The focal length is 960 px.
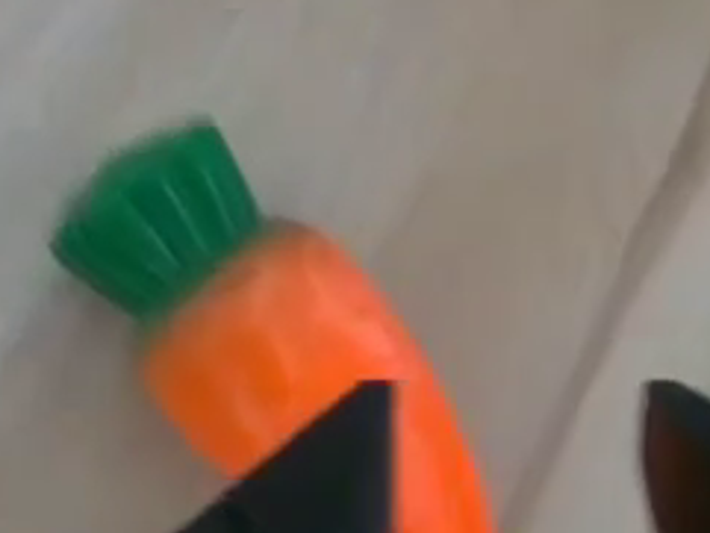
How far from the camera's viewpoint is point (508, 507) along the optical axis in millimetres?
194

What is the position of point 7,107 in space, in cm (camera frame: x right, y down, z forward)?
(-6.2, -2.9, 17.7)

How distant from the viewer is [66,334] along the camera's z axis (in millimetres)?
174

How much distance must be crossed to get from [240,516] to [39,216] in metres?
0.117

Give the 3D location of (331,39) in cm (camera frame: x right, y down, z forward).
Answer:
(-0.4, -4.7, 19.8)

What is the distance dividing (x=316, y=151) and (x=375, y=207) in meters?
0.016

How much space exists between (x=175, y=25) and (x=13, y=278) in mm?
57

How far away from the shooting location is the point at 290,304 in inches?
6.24

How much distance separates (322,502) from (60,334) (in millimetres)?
111

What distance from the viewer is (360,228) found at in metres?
0.194

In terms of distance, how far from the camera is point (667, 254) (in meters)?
0.215

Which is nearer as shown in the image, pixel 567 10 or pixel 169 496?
pixel 169 496

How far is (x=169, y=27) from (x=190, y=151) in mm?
39

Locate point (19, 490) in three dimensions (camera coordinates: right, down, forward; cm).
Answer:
(-5.7, 3.8, 16.8)

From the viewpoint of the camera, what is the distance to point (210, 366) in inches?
6.18

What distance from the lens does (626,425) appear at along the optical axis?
0.205 metres

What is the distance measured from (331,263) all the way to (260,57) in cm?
5.2

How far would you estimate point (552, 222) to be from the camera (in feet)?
0.680

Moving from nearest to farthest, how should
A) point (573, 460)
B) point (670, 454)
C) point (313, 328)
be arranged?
point (670, 454), point (313, 328), point (573, 460)

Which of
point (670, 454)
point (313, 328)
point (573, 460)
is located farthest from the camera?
point (573, 460)

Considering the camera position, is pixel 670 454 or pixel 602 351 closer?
pixel 670 454

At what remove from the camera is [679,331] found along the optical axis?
0.213 meters

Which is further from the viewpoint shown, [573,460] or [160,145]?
[573,460]
